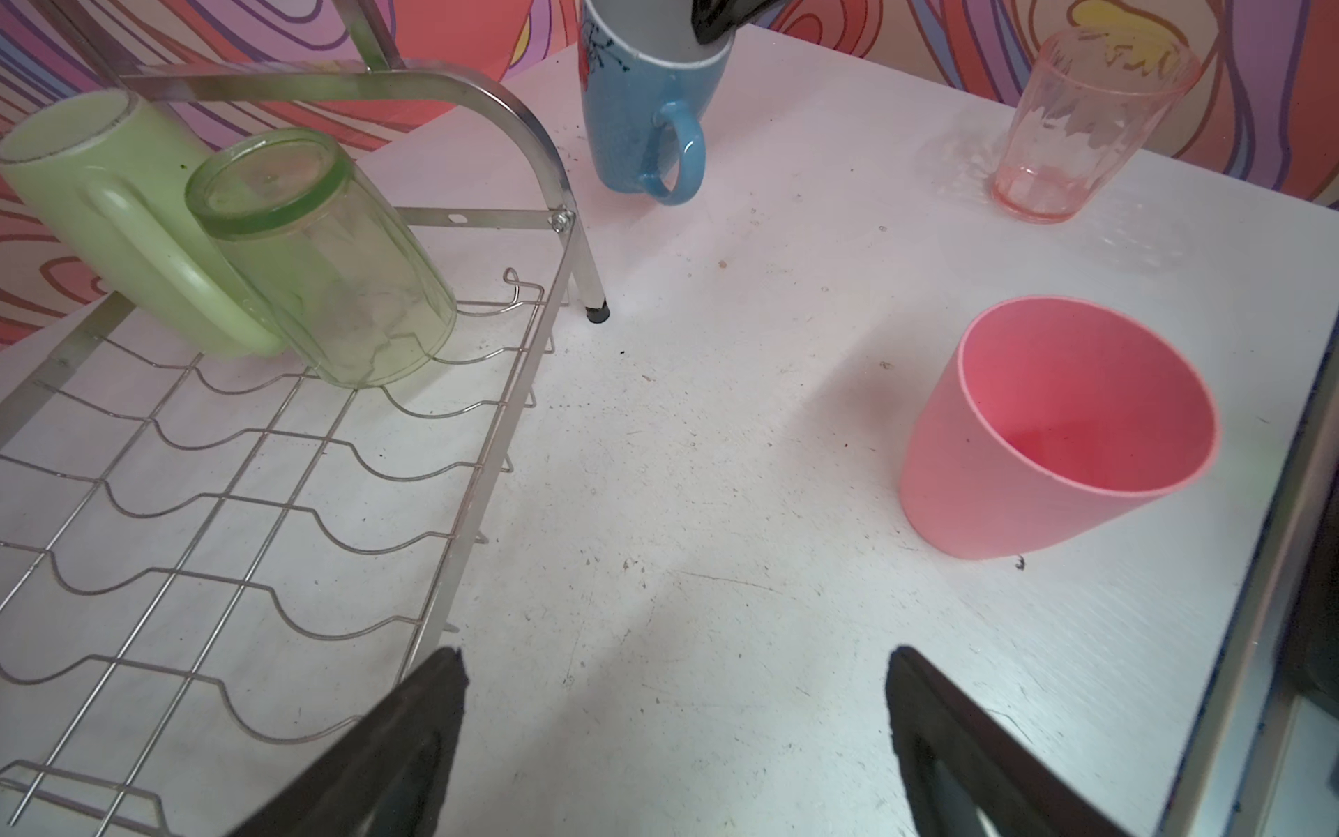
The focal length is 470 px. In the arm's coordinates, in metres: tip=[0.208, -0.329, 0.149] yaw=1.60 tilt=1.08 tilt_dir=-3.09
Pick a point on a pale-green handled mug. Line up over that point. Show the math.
Pale-green handled mug: at (123, 146)
Spot straight below the gripper: (688, 729)
Gap right in the image ≈ -0.234 m
Gap up in the image ≈ 0.195 m
Image right, in the arm's axes = (cos(yaw), sin(yaw)) = (cos(1.60), sin(1.60)) = (-0.029, 1.000)
Image up, in the arm's axes = (-sin(yaw), cos(yaw)) = (-1.000, -0.029)
Move = gap right × image right + gap up × image up = -0.234 × (-0.029, 1.000) + 0.195 × (-1.000, -0.029) = (-0.188, -0.240) m
New position = tip + move = (0.208, -0.329) + (-0.188, -0.240) = (0.020, -0.569) m
Distance to move = √((-0.188)² + (-0.240)²) = 0.305 m
Lined up before moving (within 0.02 m)? 0.305 ≥ 0.02, so no
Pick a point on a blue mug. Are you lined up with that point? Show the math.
Blue mug: at (648, 71)
Spot straight below the gripper: (688, 729)
Gap right in the image ≈ -0.008 m
Gap up in the image ≈ 0.250 m
Image right, in the arm's axes = (cos(yaw), sin(yaw)) = (cos(1.60), sin(1.60)) = (-0.029, 1.000)
Image up, in the arm's axes = (-sin(yaw), cos(yaw)) = (-1.000, -0.029)
Move = gap right × image right + gap up × image up = -0.008 × (-0.029, 1.000) + 0.250 × (-1.000, -0.029) = (-0.250, -0.015) m
New position = tip + move = (0.208, -0.329) + (-0.250, -0.015) = (-0.042, -0.344) m
Distance to move = √((-0.250)² + (-0.015)²) = 0.250 m
Lined up (within 0.02 m)? 0.250 ≥ 0.02, so no
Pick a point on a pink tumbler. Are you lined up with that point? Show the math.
Pink tumbler: at (1067, 425)
Spot straight below the gripper: (688, 729)
Gap right in the image ≈ 0.177 m
Gap up in the image ≈ 0.103 m
Image right, in the arm's axes = (cos(yaw), sin(yaw)) = (cos(1.60), sin(1.60)) = (-0.029, 1.000)
Image up, in the arm's axes = (-sin(yaw), cos(yaw)) = (-1.000, -0.029)
Move = gap right × image right + gap up × image up = 0.177 × (-0.029, 1.000) + 0.103 × (-1.000, -0.029) = (-0.108, 0.174) m
New position = tip + move = (0.208, -0.329) + (-0.108, 0.174) = (0.100, -0.155) m
Distance to move = √((-0.108)² + 0.174²) = 0.205 m
Lined up (within 0.02 m)? 0.205 ≥ 0.02, so no
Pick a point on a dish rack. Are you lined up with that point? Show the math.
Dish rack: at (188, 472)
Spot straight below the gripper: (688, 729)
Gap right in the image ≈ -0.307 m
Gap up in the image ≈ 0.131 m
Image right, in the arm's axes = (cos(yaw), sin(yaw)) = (cos(1.60), sin(1.60)) = (-0.029, 1.000)
Image up, in the arm's axes = (-sin(yaw), cos(yaw)) = (-1.000, -0.029)
Move = gap right × image right + gap up × image up = -0.307 × (-0.029, 1.000) + 0.131 × (-1.000, -0.029) = (-0.122, -0.311) m
New position = tip + move = (0.208, -0.329) + (-0.122, -0.311) = (0.086, -0.640) m
Distance to move = √((-0.122)² + (-0.311)²) = 0.334 m
Lined up (within 0.02 m)? 0.334 ≥ 0.02, so no
